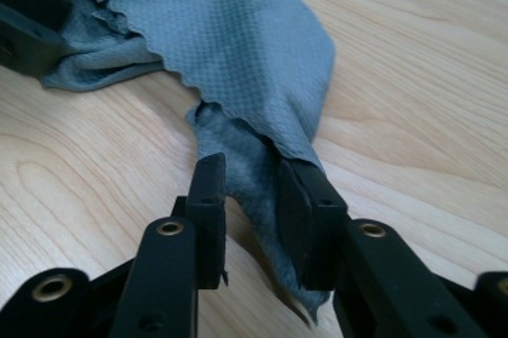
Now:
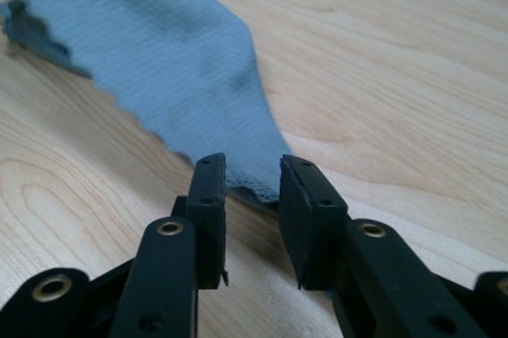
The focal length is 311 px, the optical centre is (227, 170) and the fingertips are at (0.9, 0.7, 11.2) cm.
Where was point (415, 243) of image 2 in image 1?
[443, 230]
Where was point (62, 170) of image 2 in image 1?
[60, 146]
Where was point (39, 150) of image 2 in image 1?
[35, 124]
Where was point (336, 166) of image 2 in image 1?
[357, 146]
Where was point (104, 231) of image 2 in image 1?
[107, 213]
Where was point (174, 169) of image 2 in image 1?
[182, 147]
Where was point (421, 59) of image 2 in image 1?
[448, 32]
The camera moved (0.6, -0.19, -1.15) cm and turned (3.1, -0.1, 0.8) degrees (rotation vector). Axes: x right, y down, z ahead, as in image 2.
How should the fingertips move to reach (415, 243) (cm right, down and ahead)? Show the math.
Same point in image 1: (443, 230)
Lens distortion: small
Corrected for the turn = (443, 230) rotated by (-3.1, 0.1, -0.8) degrees = (447, 245)
Shift in x = 447 - 415 = 32 px
Pixels from centre = 447 - 227 = 220 px
Depth = (focal length * move right - pixels from centre * move ahead) / shift = (311 * 0.6 - 220 * (-1.15)) / 32 = (186.6 - (-253)) / 32 = 439.6 / 32 = 13.7 cm
Right of the camera = (x - centre x) * depth / focal length = (415 - 227) * 13.7 / 311 = 8.3 cm
Down from the camera = (y - centre y) * depth / focal length = (243 - 170) * 13.7 / 311 = 3.2 cm
Offset = (right, down, depth) - fingertips = (8.3, 3.2, 13.7) - (0.9, 0.7, 11.2) = (7.4, 2.5, 2.5) cm
Would closing now pinch that exact spot? no
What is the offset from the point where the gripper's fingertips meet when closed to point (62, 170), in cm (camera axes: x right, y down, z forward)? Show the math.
Same point in image 1: (60, 146)
Lens distortion: small
Corrected for the turn = (60, 146) rotated by (-3.1, 0.1, -0.8) degrees = (61, 165)
Shift in y = 165 - 170 = -5 px, too small to triangulate
Estimated depth ~ 15.2 cm
Right of the camera = (x - centre x) * depth / focal length = (62 - 227) * 15.2 / 311 = -8.1 cm
Down from the camera = (y - centre y) * depth / focal length = (170 - 170) * 15.2 / 311 = 0.0 cm
Offset = (right, down, depth) - fingertips = (-8.1, 0.0, 15.2) - (0.9, 0.7, 11.2) = (-9.0, -0.7, 4.0) cm
Would closing now pinch that exact spot? no
